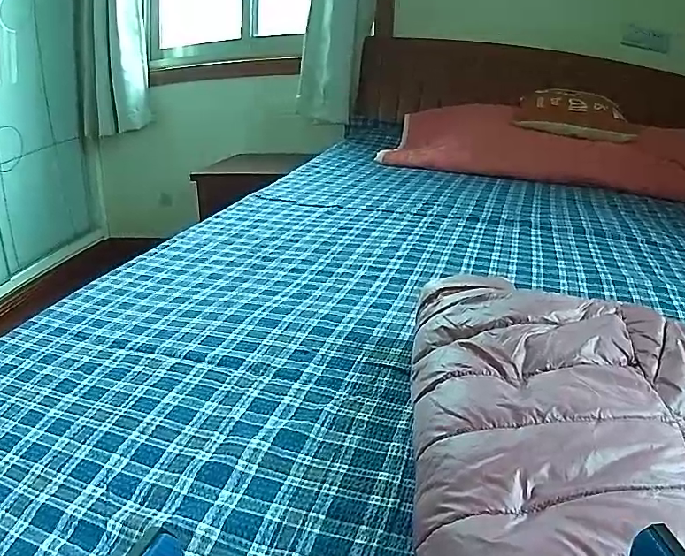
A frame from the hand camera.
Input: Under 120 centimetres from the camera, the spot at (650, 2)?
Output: No.
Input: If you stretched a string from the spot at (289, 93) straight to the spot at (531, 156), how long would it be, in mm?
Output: Approximately 1308 millimetres.
